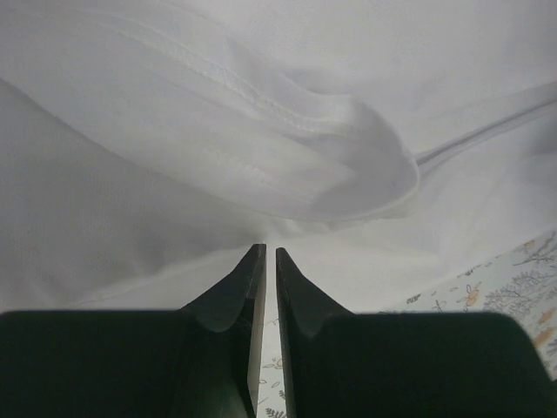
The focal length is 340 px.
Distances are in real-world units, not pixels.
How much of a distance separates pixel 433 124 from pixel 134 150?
14.8 centimetres

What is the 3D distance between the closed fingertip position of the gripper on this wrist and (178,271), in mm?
47

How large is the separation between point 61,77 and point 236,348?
0.11 meters

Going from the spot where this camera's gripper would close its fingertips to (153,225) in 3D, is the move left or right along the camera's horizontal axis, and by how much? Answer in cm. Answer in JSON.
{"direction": "left", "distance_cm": 5.0}

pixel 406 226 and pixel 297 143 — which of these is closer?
pixel 297 143

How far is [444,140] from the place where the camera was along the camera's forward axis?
0.19m

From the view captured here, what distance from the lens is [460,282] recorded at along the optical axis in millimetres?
255

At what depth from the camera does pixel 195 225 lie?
156 millimetres

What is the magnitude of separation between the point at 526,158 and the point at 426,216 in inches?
3.12

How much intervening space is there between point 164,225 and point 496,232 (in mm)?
228

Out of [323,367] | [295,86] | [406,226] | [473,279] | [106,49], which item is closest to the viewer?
[323,367]

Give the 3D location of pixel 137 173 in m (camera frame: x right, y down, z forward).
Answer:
(-0.054, -0.015, 0.137)

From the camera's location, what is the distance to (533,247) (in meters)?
0.27

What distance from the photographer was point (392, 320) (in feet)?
0.11

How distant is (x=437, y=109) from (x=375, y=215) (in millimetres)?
63

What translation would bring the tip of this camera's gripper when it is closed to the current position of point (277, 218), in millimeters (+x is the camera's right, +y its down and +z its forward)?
(4, -15, 20)

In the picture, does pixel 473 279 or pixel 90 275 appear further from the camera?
pixel 473 279

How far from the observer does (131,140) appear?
13.1 cm

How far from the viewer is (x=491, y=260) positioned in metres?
0.26

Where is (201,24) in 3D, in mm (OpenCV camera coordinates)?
(-25, -67, 121)

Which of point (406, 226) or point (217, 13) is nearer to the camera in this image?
point (217, 13)

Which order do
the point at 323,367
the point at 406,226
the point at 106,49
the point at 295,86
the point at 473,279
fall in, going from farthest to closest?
1. the point at 473,279
2. the point at 406,226
3. the point at 295,86
4. the point at 106,49
5. the point at 323,367

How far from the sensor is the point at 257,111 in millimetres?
142

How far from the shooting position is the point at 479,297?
274 millimetres

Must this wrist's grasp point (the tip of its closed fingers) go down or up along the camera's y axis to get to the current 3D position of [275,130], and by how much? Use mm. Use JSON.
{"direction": "up", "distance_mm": 53}

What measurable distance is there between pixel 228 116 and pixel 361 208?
0.286 ft

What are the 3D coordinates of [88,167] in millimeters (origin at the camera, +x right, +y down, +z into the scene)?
(-70, -17, 130)
